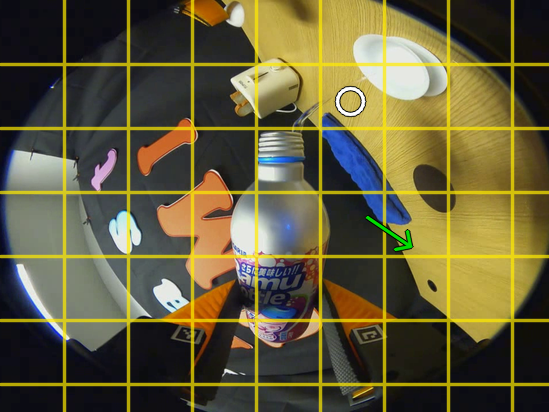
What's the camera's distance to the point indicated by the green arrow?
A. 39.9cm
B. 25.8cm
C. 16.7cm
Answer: A.
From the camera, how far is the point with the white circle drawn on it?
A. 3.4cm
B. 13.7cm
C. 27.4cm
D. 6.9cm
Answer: C.
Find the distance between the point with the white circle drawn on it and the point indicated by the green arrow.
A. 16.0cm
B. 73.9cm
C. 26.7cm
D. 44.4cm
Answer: D.
